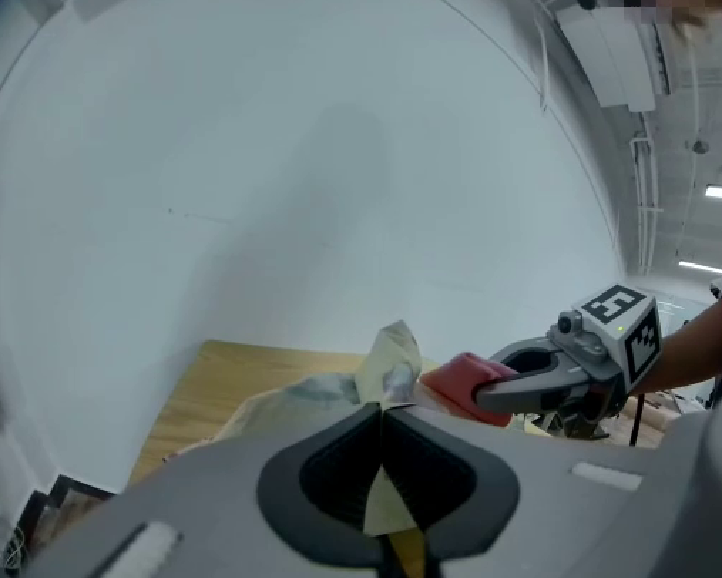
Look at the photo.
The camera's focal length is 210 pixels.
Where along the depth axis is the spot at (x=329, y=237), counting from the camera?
18.9 in
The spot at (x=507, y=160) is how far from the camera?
25.6 in
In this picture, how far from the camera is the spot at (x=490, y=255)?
26.8 in
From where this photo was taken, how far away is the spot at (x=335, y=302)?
20.2 in
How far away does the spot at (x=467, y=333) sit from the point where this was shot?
27.8 in
